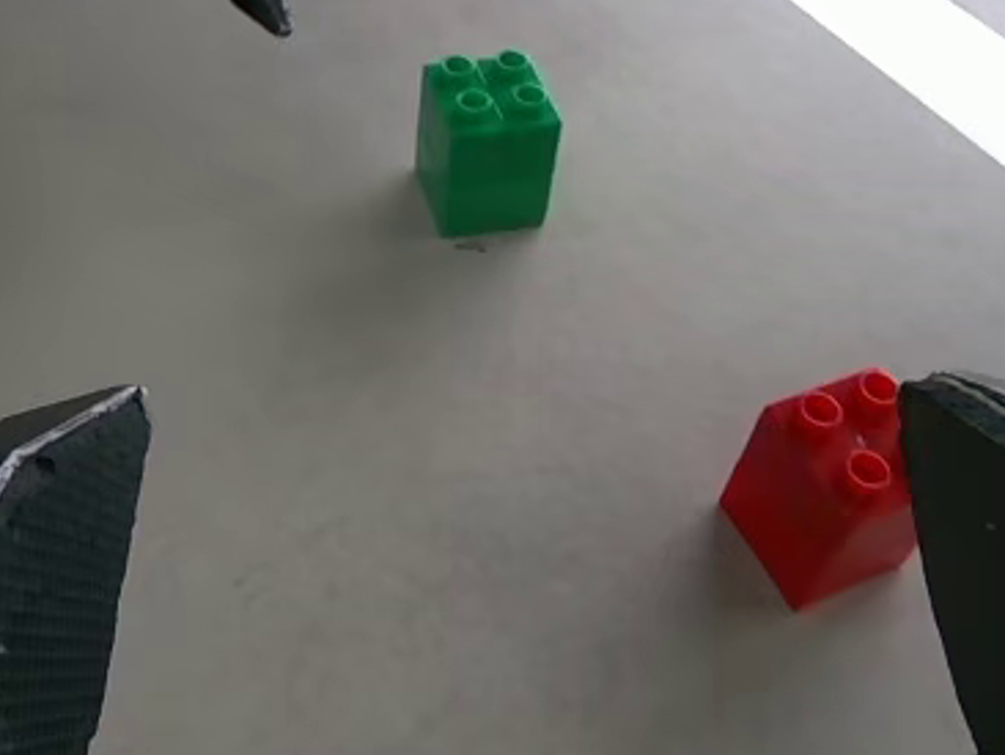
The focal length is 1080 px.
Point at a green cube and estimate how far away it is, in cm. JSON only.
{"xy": [490, 119], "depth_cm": 27.1}
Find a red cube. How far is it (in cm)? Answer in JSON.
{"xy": [819, 503], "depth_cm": 21.0}
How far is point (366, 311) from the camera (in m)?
0.274
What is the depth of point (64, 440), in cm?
8.2
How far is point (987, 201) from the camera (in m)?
0.313
